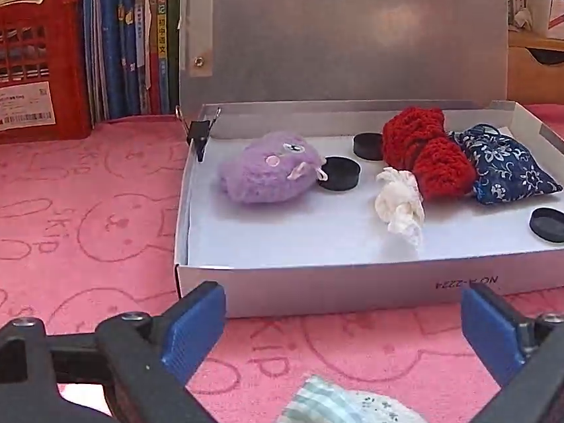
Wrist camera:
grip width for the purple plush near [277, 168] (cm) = 5
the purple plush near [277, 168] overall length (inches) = 3
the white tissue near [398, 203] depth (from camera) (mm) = 313
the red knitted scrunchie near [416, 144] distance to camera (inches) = 14
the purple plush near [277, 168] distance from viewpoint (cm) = 32
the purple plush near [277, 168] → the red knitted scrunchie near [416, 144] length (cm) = 11
